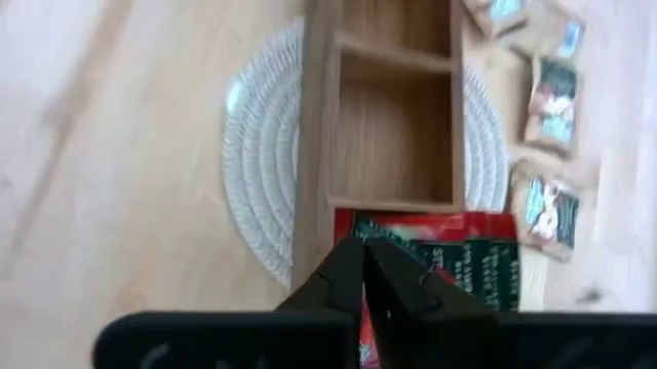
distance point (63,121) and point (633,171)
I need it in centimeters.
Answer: Roughly 43.8 cm in a straight line.
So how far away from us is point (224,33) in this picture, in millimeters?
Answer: Depth: 193 mm.
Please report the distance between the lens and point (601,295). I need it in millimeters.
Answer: The depth is 274 mm.
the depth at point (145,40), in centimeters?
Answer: About 17.8 cm from the camera.
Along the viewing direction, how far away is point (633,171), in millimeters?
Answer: Depth: 305 mm.
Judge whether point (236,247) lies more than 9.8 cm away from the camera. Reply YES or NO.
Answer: YES
